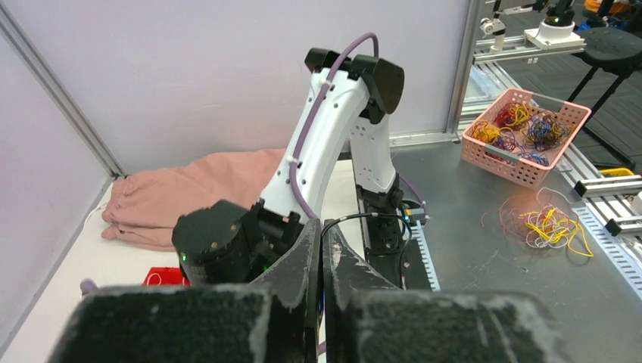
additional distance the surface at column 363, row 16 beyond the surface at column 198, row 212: 45.3 cm
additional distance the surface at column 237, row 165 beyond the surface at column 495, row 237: 22.9 cm
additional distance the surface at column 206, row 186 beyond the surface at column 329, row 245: 76.1 cm
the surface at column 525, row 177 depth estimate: 75.5 cm
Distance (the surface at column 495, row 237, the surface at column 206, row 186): 70.6 cm
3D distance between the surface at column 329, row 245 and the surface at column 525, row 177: 79.8 cm
